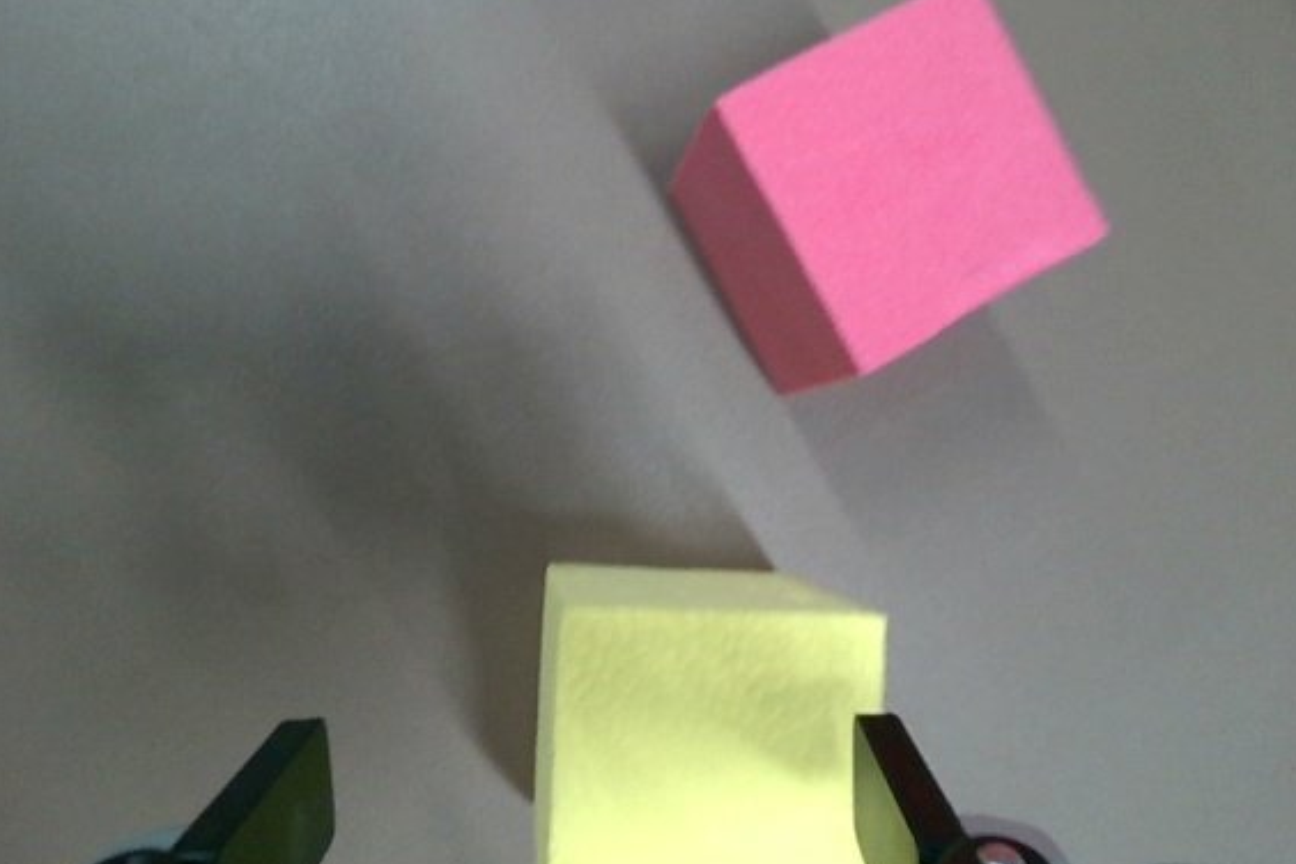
**Question:** Would the pinkish-red block at x=885, y=182 be narrow enough to fit between fingers spread 0.06 m apart? Reply YES or NO.
**Answer:** NO

**Question:** Using the wrist camera's axes, express the position of the pinkish-red block at x=885, y=182 relative to the yellow block at x=702, y=690 as left/right, up/down and forward/back distances. (in meters) Count left and down and forward as positive.
**Answer:** -0.036, -0.091, 0.016

